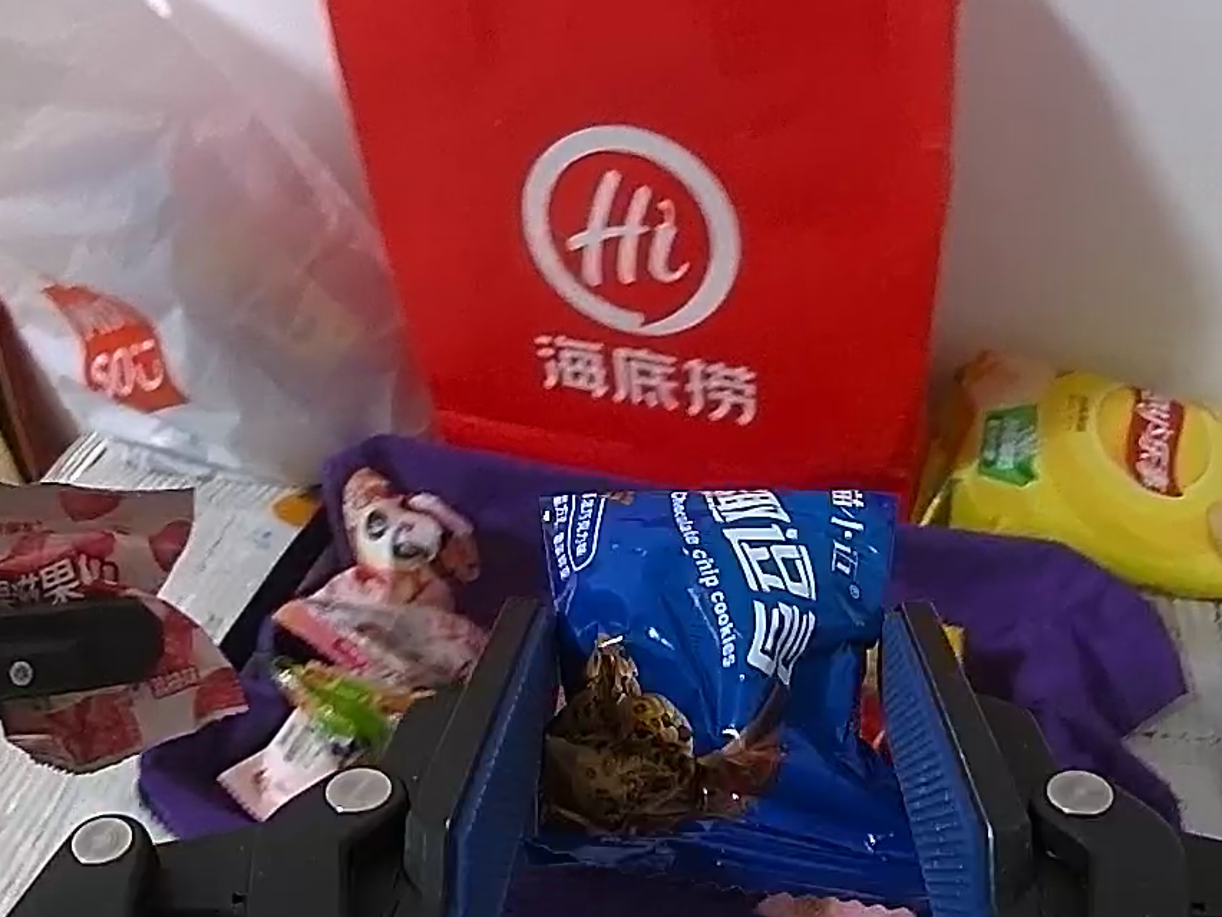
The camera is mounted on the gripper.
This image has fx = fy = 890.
If a sensor reports each object's distance from the lens in meters, which reading would be higher, the blue cookie packet @ (713, 739) or the white logo @ (633, 234)? -> The white logo
With depth measured from the camera, does `depth(the white logo @ (633, 234)) > depth(the blue cookie packet @ (713, 739))` hold? -> Yes
